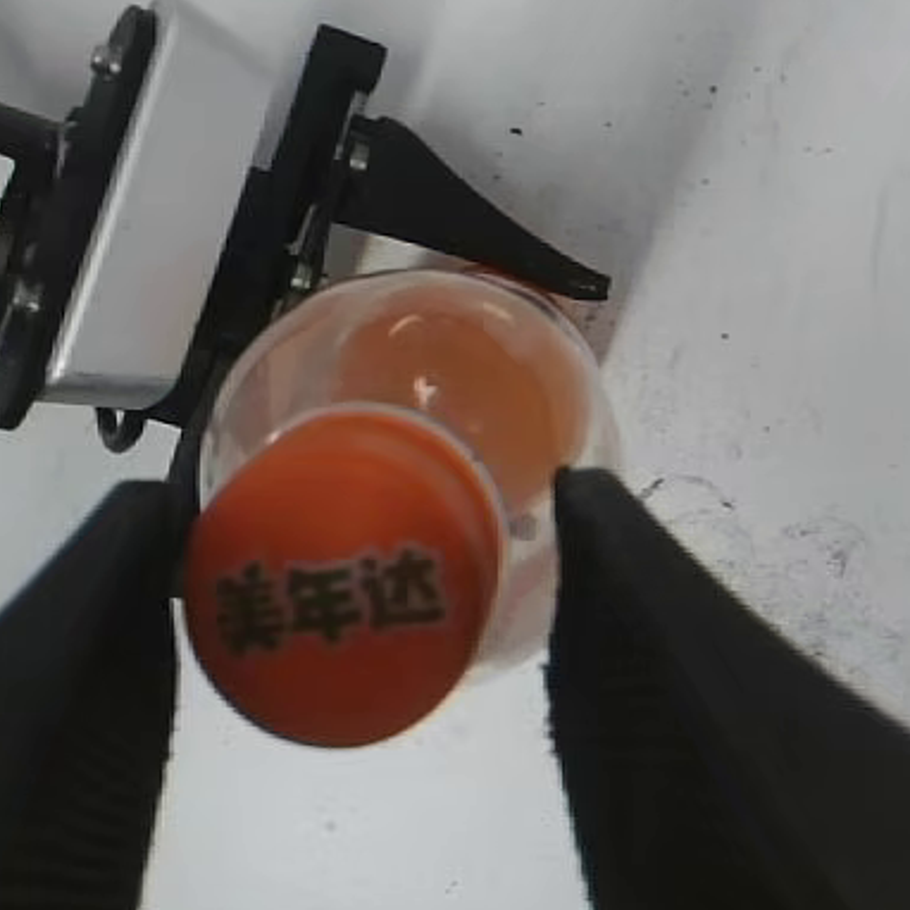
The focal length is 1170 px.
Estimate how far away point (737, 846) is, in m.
0.07
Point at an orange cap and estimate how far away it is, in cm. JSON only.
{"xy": [346, 558], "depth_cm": 11.1}
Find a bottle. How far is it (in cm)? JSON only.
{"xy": [394, 429], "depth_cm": 11.7}
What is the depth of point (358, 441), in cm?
11.5
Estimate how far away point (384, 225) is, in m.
0.28
